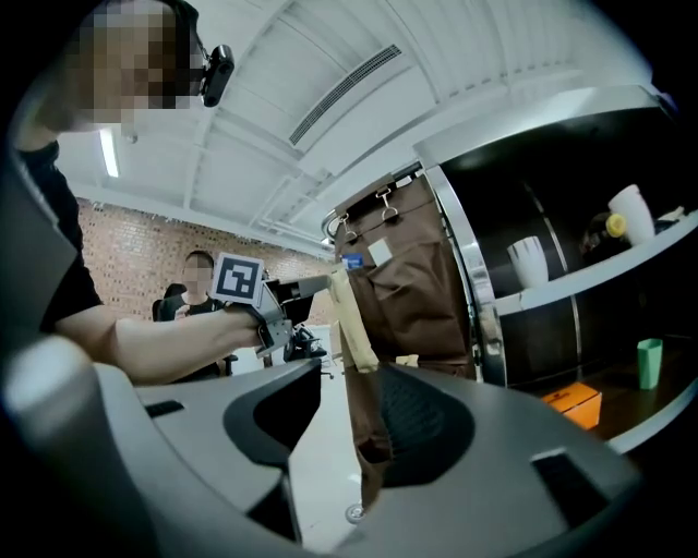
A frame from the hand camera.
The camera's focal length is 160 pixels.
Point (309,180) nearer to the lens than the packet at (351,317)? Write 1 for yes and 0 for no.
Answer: 0
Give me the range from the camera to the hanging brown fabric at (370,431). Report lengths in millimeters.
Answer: I'd say 278mm.
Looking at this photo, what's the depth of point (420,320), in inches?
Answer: Looks like 9.0in.
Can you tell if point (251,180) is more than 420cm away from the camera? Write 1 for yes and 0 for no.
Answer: 0
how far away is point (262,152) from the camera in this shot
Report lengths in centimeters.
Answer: About 157.4cm from the camera.
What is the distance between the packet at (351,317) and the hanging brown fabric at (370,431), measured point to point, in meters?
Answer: Somewhere around 0.261m.
